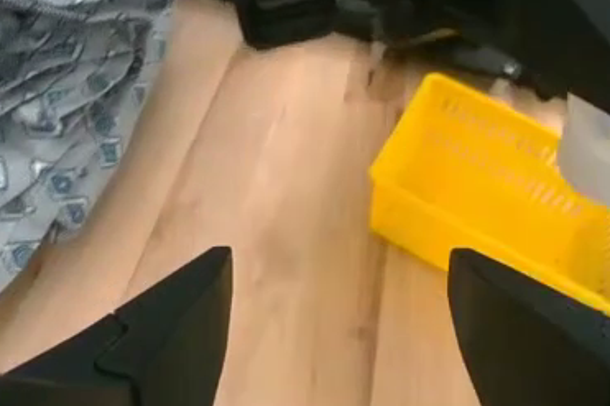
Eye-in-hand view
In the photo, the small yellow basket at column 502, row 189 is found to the right of the gripper.
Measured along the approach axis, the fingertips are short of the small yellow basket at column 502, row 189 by 9.9 in.
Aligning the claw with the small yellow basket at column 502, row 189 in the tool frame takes 5.1 in to the right and 3.3 in down.
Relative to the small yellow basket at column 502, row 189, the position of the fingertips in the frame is lower.
